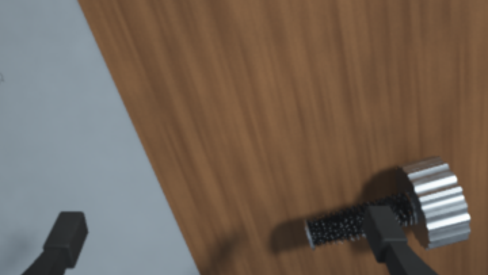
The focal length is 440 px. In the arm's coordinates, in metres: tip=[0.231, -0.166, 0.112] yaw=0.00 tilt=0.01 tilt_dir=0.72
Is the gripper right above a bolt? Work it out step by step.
Bolt: at (416, 205)
Going straight down, the gripper lands at: (222, 123)
Offset right in the image ≈ 0.080 m
Offset up in the image ≈ -0.026 m
Image right, in the arm's axes = (cos(yaw), sin(yaw)) = (cos(0.00), sin(0.00)) = (1.000, 0.000)
Image up, in the arm's axes = (-sin(yaw), cos(yaw)) = (0.000, 1.000)
Move = offset right * image right + offset up * image up = 0.080 * (1.000, 0.000) + (-0.026) * (0.000, 1.000) = (0.080, -0.026) m
Goal = tip + move = (0.231, -0.166) + (0.080, -0.026) = (0.311, -0.192) m
Length of the move = sqrt(0.080^2 + (-0.026)^2) = 0.084 m
Lined up (within 0.02 m)? 0.084 >= 0.02, so no
